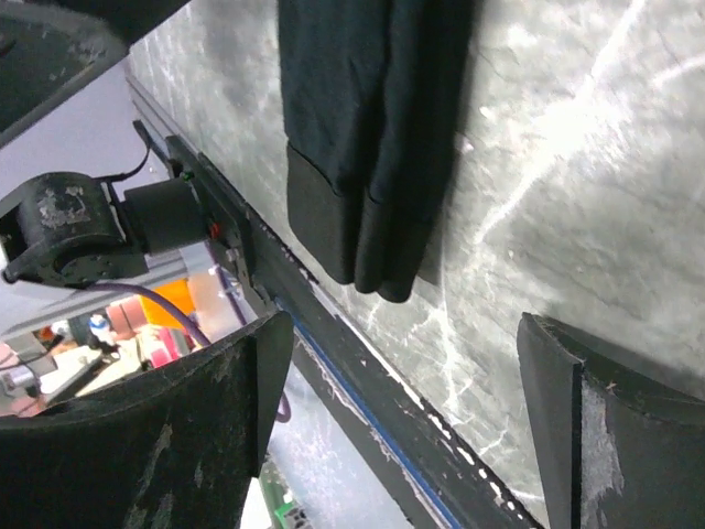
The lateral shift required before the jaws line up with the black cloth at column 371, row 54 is 0.4 inches to the left.
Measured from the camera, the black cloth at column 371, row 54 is 5.7 inches away.
